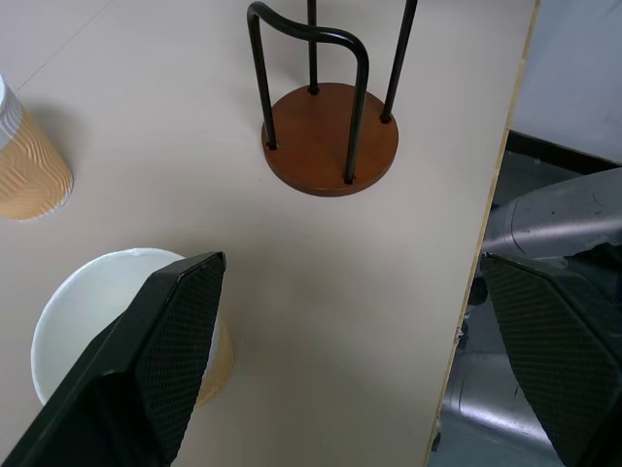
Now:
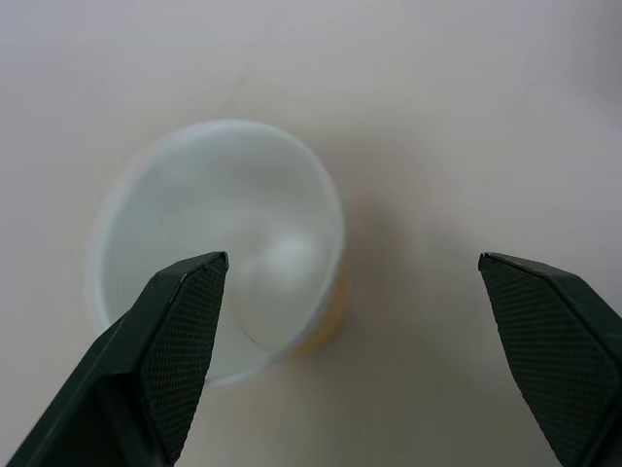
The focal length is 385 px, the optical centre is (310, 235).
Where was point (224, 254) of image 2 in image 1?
on the gripper
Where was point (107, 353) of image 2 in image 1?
on the gripper
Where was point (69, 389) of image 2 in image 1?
on the gripper
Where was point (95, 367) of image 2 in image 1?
on the gripper
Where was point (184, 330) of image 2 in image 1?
on the gripper
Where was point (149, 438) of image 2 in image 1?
on the gripper
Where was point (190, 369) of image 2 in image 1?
on the gripper
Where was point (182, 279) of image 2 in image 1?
on the gripper
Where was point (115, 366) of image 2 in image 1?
on the gripper
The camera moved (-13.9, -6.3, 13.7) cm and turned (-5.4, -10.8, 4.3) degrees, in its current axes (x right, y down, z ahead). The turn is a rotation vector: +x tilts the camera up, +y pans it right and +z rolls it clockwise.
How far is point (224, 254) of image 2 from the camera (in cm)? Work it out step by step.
In image 1: it moves with the camera, so can't triangulate
Estimated depth ≈ 10.3 cm
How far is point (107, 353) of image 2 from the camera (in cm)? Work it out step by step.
In image 1: it moves with the camera, so can't triangulate
Estimated depth ≈ 6.0 cm
